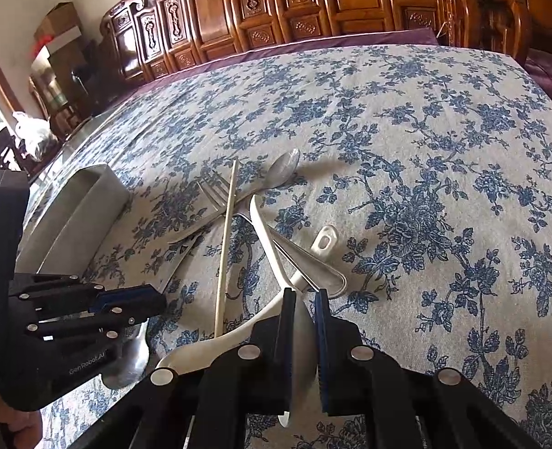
What's the distance from my viewpoint to the handle @ (323, 241)? In cm, please. 19.5
What's the distance from my viewpoint to point (508, 103)? In cm, please. 23.9
What's the distance from my viewpoint to point (221, 131)? In cm, please. 36.3
What's the distance from my viewpoint to point (220, 97)? In cm, please. 46.2
What's the distance from my viewpoint to point (296, 109)? In cm, please. 34.1
